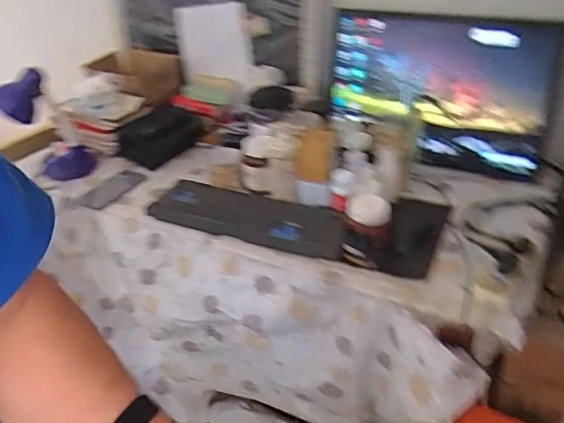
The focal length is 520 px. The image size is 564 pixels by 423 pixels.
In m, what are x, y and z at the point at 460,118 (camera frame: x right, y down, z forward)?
(0.414, -0.216, 1.209)

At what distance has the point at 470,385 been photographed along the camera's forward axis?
0.80 m

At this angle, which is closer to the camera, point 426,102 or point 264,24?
point 426,102

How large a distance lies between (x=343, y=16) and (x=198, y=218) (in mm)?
604

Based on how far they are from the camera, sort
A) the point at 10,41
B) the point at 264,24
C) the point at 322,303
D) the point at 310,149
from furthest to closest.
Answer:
the point at 10,41, the point at 264,24, the point at 310,149, the point at 322,303

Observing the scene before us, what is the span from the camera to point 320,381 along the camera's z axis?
102.8cm

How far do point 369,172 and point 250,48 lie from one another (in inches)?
24.26

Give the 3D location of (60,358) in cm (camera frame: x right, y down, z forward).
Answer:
(-16.6, 11.0, 39.2)

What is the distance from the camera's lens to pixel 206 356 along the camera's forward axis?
114.4cm

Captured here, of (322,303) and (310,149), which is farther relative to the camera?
(310,149)

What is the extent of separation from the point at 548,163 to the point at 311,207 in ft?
1.78

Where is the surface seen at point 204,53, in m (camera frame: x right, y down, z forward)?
(-0.216, -0.442, 1.460)

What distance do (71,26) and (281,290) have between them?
110.8cm

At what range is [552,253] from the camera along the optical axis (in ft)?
3.32

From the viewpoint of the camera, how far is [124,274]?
113.8cm

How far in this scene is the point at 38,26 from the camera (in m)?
1.60

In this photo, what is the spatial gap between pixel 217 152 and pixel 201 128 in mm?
146

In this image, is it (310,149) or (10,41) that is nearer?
(310,149)

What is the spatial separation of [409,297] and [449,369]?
0.420 ft

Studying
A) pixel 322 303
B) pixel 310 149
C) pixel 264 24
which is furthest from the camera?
pixel 264 24

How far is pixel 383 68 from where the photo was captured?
1.25 metres

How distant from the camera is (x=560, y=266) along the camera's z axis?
1002mm

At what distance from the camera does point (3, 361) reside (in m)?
0.39
